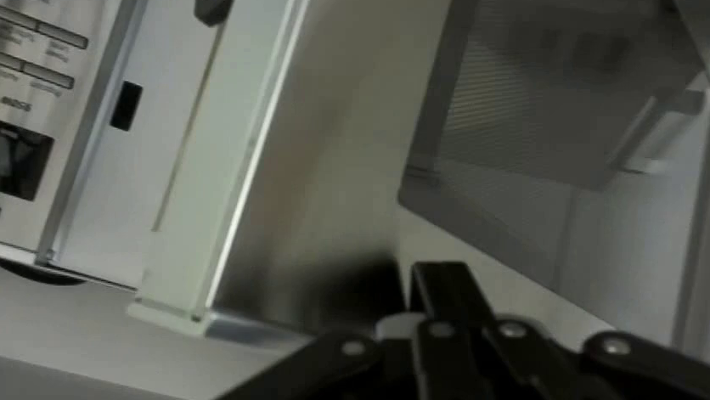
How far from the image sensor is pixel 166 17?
0.341 metres

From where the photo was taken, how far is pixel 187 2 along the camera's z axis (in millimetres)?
347

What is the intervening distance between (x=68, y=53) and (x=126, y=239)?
0.096m

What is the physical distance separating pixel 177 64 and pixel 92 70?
0.177 feet

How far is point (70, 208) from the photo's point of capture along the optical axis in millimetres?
310

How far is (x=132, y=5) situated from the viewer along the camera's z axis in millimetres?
320

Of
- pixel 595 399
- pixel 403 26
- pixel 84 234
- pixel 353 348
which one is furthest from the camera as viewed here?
pixel 84 234

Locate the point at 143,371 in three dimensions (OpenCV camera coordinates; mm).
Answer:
(-185, 150, 527)

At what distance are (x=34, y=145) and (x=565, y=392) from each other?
0.267m

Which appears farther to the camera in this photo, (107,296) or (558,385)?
(107,296)

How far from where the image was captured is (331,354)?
115 mm

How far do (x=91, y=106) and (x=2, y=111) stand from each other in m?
0.039

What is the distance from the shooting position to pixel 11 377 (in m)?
0.461

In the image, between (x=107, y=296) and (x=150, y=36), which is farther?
(x=107, y=296)

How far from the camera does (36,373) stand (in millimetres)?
489

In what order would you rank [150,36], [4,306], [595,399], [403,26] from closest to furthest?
[595,399], [403,26], [150,36], [4,306]

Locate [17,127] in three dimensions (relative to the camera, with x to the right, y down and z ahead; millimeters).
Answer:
(-157, -34, 283)

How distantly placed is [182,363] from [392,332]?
447 mm

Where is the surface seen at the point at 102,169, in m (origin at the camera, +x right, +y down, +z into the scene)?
(-0.132, -0.016, 0.319)

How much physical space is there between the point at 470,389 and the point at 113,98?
0.915ft

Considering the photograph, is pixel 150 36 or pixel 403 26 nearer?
pixel 403 26

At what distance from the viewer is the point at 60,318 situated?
511 millimetres

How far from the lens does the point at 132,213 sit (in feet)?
1.060
